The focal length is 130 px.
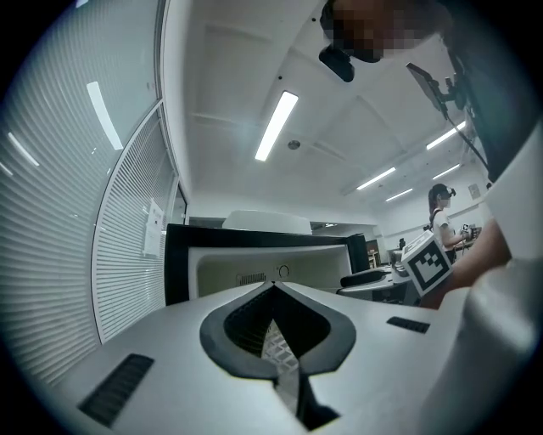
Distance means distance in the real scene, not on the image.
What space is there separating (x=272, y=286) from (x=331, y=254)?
314 mm

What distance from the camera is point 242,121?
6.394 feet

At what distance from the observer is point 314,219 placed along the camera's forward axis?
3753mm

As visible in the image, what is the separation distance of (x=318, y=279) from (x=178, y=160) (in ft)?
6.655

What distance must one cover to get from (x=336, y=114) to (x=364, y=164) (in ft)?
5.918

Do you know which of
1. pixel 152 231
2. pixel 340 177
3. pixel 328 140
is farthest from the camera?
pixel 340 177

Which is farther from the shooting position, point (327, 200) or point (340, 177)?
point (327, 200)

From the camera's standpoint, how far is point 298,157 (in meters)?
2.819

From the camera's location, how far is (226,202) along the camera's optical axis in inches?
116.26

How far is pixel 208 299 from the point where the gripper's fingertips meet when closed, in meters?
0.062

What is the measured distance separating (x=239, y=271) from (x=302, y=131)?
2.730 meters

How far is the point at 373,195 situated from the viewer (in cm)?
420.5

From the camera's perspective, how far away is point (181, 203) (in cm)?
213.5

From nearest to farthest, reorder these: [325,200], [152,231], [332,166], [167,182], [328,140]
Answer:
[152,231] → [167,182] → [328,140] → [332,166] → [325,200]

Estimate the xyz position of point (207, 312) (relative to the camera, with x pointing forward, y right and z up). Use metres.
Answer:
(0.058, -0.035, -0.052)

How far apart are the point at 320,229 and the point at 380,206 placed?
11.072 ft

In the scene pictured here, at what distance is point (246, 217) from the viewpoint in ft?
0.792

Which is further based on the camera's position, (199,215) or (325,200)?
(325,200)

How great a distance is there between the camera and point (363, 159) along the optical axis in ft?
8.997

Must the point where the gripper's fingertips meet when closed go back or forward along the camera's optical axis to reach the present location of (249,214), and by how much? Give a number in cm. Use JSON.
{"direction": "forward", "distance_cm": 13.5}

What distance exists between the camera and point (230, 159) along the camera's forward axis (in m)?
2.693

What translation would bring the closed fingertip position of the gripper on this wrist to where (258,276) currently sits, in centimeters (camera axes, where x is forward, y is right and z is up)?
(25.9, -4.5, -12.2)

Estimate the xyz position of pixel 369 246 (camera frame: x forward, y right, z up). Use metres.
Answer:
(5.012, 4.565, -1.297)

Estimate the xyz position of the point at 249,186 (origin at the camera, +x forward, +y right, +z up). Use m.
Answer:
(3.336, -0.578, 0.861)

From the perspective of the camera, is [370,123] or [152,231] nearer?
[152,231]

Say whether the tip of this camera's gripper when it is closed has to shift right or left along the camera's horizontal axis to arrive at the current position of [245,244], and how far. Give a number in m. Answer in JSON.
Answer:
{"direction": "left", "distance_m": 0.038}

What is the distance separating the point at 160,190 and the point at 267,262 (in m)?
1.389
